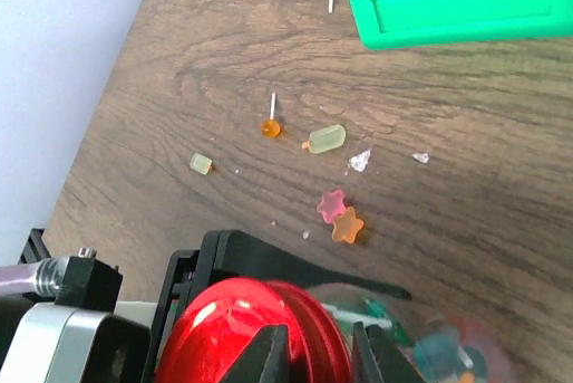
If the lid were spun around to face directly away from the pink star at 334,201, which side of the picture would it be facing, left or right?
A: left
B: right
A
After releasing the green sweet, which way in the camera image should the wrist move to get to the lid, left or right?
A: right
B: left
B
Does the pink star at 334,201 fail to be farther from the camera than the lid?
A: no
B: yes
A
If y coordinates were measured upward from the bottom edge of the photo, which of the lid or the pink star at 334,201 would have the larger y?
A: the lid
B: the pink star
B
